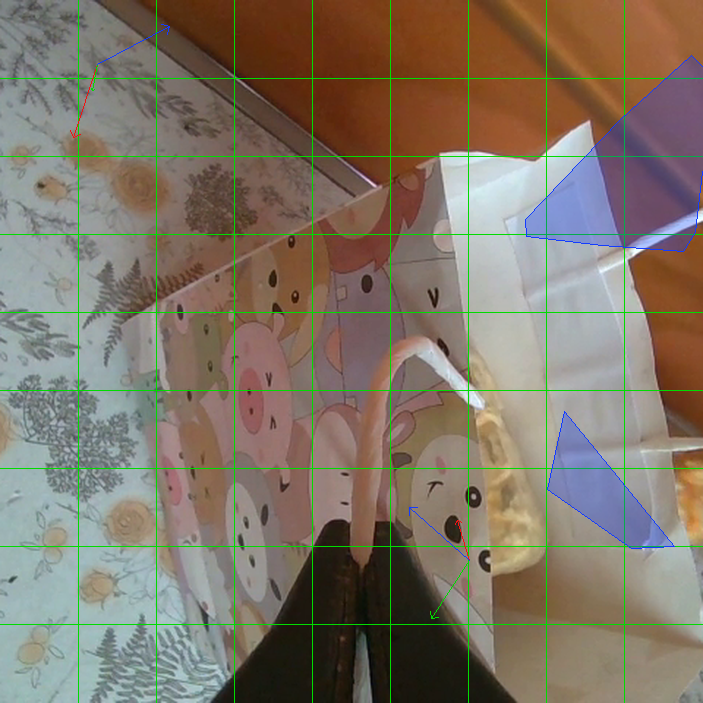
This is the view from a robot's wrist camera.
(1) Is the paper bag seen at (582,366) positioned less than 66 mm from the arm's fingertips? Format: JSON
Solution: {"answer": false}
